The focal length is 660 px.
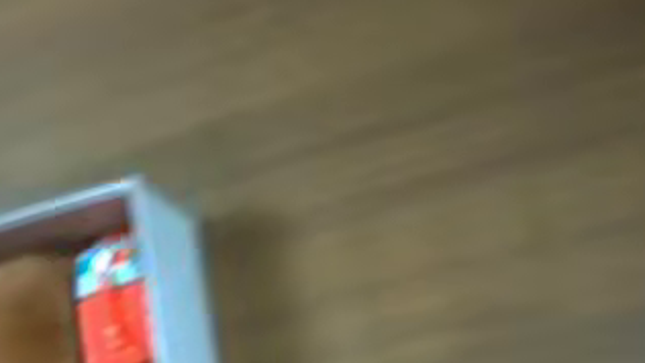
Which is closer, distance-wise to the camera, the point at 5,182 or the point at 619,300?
the point at 619,300

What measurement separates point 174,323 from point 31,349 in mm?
87

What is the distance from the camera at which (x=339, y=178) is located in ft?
1.489

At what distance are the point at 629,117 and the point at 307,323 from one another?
0.806ft

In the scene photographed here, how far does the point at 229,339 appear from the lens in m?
0.432

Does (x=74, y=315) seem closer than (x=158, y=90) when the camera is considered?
Yes

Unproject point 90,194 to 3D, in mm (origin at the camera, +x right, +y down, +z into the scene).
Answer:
(-136, 8, 385)

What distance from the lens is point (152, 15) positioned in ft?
1.743

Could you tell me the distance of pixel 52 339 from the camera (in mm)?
384

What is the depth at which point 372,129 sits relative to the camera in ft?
1.512

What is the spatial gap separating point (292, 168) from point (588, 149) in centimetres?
19.4

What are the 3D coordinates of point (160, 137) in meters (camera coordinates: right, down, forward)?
(-0.121, -0.032, 0.493)

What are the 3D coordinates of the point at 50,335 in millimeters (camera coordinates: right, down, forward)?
(-161, 91, 383)

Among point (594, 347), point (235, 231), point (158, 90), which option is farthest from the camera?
point (158, 90)

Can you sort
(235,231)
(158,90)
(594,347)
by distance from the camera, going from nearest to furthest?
(594,347) < (235,231) < (158,90)

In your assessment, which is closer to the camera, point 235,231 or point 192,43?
point 235,231

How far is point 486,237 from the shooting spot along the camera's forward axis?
16.58 inches

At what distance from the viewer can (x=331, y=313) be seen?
42.4cm

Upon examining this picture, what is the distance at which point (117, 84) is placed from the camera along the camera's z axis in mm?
516

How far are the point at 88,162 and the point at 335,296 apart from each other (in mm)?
217

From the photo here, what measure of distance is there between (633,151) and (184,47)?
327mm

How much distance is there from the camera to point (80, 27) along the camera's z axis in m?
0.542

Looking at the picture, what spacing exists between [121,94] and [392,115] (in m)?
0.210
